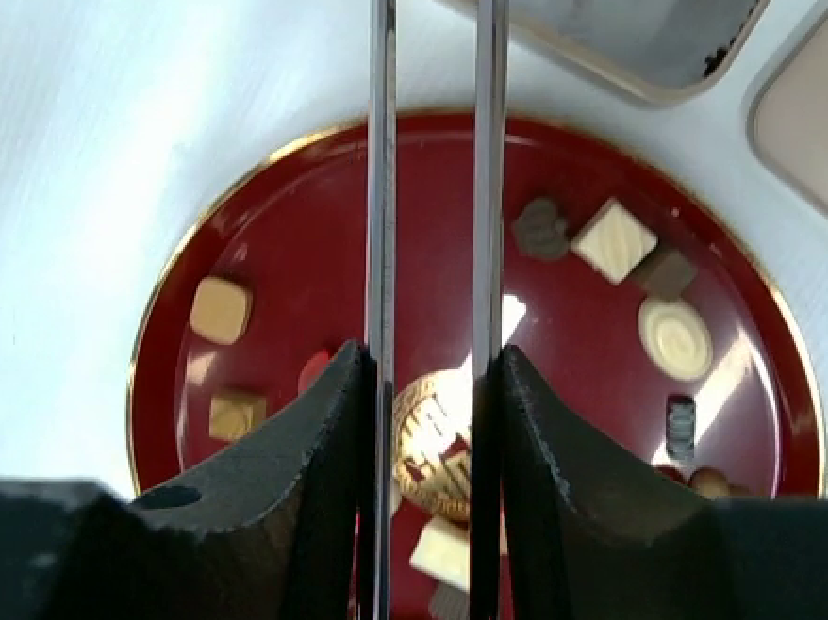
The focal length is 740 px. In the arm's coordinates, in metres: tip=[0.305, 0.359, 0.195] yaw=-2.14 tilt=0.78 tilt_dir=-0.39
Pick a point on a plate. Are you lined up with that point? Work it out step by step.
Plate: pixel (281, 232)
Where the gripper would land if lowered straight down: (512, 266)
Offset right in the picture ≈ -0.103 m
Offset up in the picture ≈ 0.013 m
Picture right, in the arm's axes = (cos(yaw), sin(yaw)) = (cos(-2.14), sin(-2.14)) = (-0.539, -0.842)
Picture up, in the arm's axes = (-sin(yaw), cos(yaw)) = (0.842, -0.539)
Move = offset right × picture right + offset up × picture up = -0.103 × (-0.539, -0.842) + 0.013 × (0.842, -0.539) = (0.066, 0.080) m
Target = tip + move = (0.305, 0.359) + (0.066, 0.080) = (0.371, 0.439) m
Length of the move = √(0.066² + 0.080²) = 0.104 m
Lined up (within 0.02 m)? 0.104 ≥ 0.02, so no
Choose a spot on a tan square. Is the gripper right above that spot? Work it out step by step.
Tan square: pixel (613, 242)
Where the gripper would land if lowered straight down: (512, 266)
Offset right in the picture ≈ 0.042 m
Offset up in the picture ≈ 0.012 m
Picture right, in the arm's axes = (cos(yaw), sin(yaw)) = (cos(-2.14), sin(-2.14)) = (-0.539, -0.842)
Picture up, in the arm's axes = (-sin(yaw), cos(yaw)) = (0.842, -0.539)
Move = offset right × picture right + offset up × picture up = 0.042 × (-0.539, -0.842) + 0.012 × (0.842, -0.539) = (-0.013, -0.042) m
Target = tip + move = (0.305, 0.359) + (-0.013, -0.042) = (0.292, 0.317) m
Length of the move = √((-0.013)² + (-0.042)²) = 0.044 m
Lined up (within 0.02 m)? 0.044 ≥ 0.02, so no
